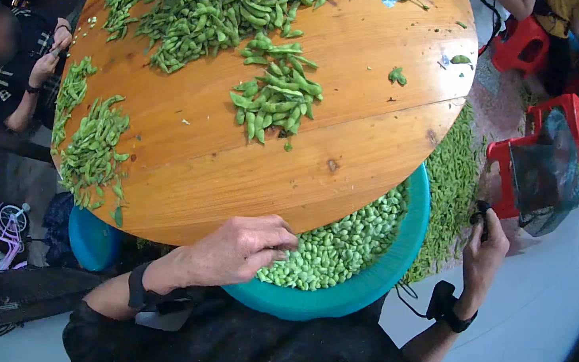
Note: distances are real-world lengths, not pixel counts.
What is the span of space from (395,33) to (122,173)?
0.536m

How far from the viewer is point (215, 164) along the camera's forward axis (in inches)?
13.41

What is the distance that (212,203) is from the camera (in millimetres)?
337

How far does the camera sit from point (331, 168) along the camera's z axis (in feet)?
1.063

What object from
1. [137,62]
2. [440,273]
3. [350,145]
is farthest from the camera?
[440,273]

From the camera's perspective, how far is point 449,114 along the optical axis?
31.1 centimetres

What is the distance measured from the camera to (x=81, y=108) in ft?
1.291

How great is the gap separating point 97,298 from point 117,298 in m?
0.044

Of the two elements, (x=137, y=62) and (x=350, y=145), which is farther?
(x=137, y=62)

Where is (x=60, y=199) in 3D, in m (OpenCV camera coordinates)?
(-1.406, 0.164, 1.013)

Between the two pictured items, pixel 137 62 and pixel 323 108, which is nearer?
pixel 323 108

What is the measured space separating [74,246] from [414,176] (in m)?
1.540

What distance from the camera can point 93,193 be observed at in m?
0.360

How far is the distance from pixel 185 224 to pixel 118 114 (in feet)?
0.855

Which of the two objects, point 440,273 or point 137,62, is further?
point 440,273

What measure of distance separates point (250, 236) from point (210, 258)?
0.048 metres

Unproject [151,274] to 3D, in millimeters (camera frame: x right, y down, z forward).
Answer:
(-153, 112, 233)

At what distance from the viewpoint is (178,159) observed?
1.148 ft

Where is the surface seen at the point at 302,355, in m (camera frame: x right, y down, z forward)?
(0.024, 0.202, 0.230)

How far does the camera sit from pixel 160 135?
0.358 meters

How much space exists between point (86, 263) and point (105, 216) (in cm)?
105.9

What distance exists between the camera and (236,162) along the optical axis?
0.339m

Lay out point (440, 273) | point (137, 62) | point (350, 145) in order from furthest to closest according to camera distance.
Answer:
point (440, 273), point (137, 62), point (350, 145)
